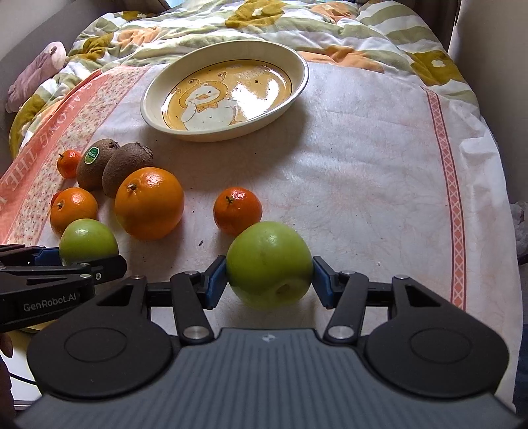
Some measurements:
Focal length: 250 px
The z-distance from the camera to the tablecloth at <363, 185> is 20.9 cm.
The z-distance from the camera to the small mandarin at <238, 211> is 17.5 cm.
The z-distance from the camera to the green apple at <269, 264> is 11.4 cm.
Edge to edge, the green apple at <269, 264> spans 4.5 cm.
